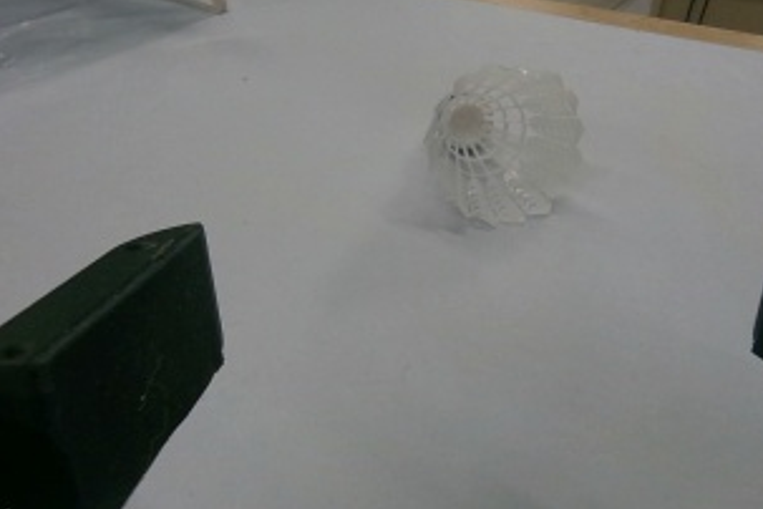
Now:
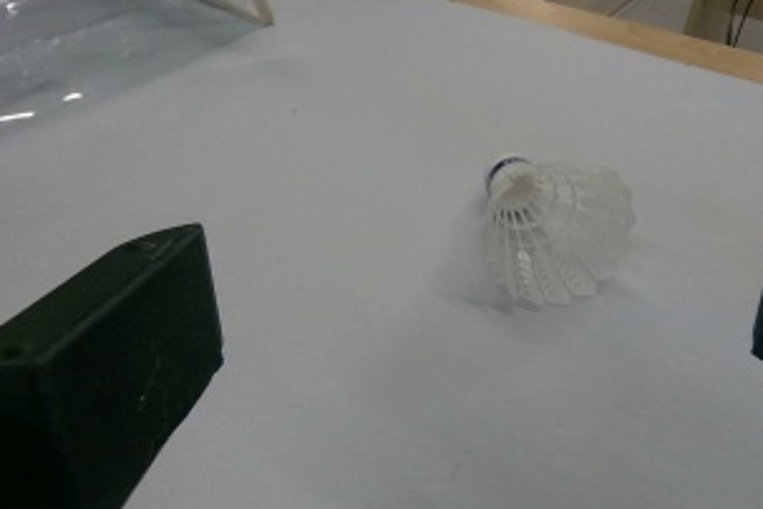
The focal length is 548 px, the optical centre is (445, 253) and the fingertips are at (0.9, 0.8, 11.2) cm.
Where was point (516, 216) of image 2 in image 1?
[468, 151]
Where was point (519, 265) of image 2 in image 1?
[472, 192]
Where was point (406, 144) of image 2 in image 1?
[358, 100]
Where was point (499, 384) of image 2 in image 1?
[452, 295]
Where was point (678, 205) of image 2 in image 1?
[632, 138]
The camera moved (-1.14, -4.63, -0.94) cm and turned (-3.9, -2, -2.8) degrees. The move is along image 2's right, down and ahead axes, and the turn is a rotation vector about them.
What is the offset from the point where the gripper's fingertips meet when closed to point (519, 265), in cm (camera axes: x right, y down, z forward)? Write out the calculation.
Same point in image 1: (472, 192)
Lens distortion: small
Corrected for the turn = (472, 192) rotated by (3.9, 2, 2.8) degrees = (495, 156)
Shift in y = 156 − 265 = -109 px
Pixels from centre = 156 − 253 = -97 px
Depth = (focal length × move down − pixels from centre × move ahead) ÷ shift = (548 × (-4.63) − (-97) × (-0.94)) ÷ (-109) = (-2537.24 − 91.18) ÷ (-109) = -2628.42 ÷ (-109) = 24.1 cm
Right of the camera = (x − centre x) × depth ÷ focal length = (519 − 445) × 24.1 ÷ 548 = 3.3 cm
Down from the camera = (y − centre y) × depth ÷ focal length = (265 − 253) × 24.1 ÷ 548 = 0.5 cm
From the fingertips = (right, down, depth) − fingertips = (3.3, 0.5, 24.1) − (0.9, 0.8, 11.2) = (2.4, -0.3, 12.9) cm
Between the fingers? no
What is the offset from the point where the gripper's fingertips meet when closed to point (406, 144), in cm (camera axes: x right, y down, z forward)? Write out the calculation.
Same point in image 1: (358, 100)
Lens distortion: small
Corrected for the turn = (358, 100) rotated by (3.9, 2, 2.8) degrees = (384, 56)
Shift in y = 56 − 144 = -88 px
Pixels from centre = 56 − 253 = -197 px
Depth = (focal length × move down − pixels from centre × move ahead) ÷ shift = (548 × (-4.63) − (-197) × (-0.94)) ÷ (-88) = (-2537.24 − 185.18) ÷ (-88) = -2722.42 ÷ (-88) = 30.9 cm
Right of the camera = (x − centre x) × depth ÷ focal length = (406 − 445) × 30.9 ÷ 548 = -2.2 cm
Down from the camera = (y − centre y) × depth ÷ focal length = (144 − 253) × 30.9 ÷ 548 = -6.1 cm
From the fingertips = (right, down, depth) − fingertips = (-2.2, -6.1, 30.9) − (0.9, 0.8, 11.2) = (-3.1, -6.9, 19.7) cm
Between the fingers? no
